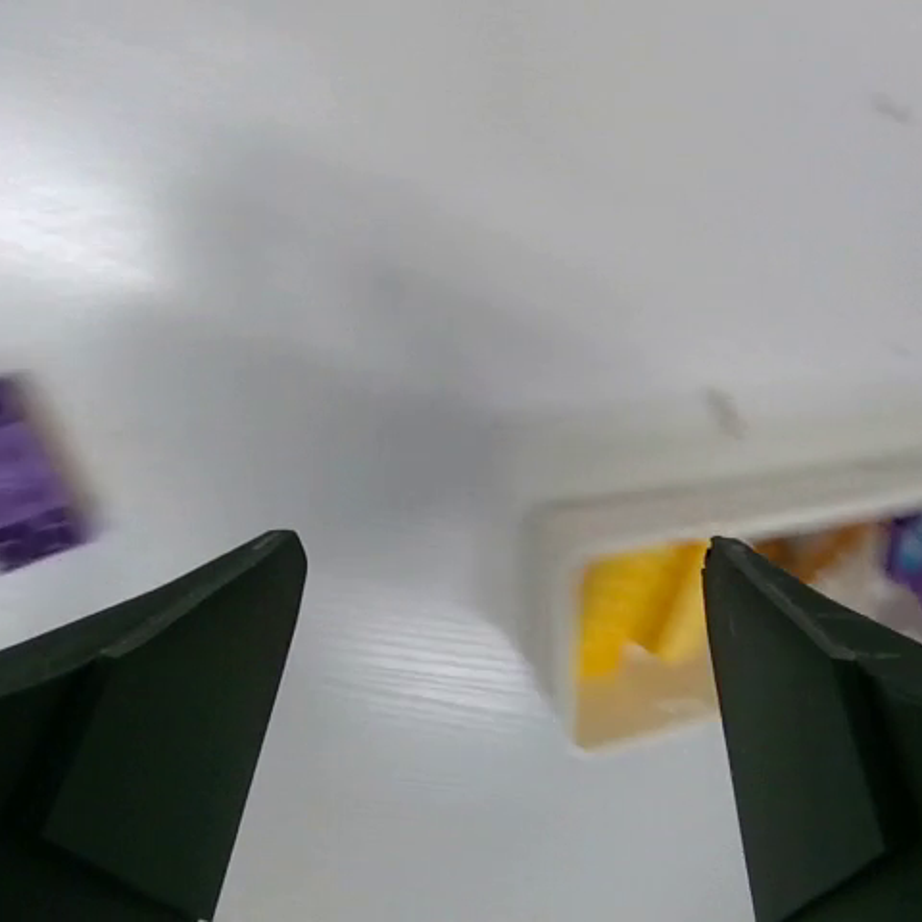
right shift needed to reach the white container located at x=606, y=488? Yes.
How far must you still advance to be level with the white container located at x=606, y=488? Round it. Roughly 14 centimeters.
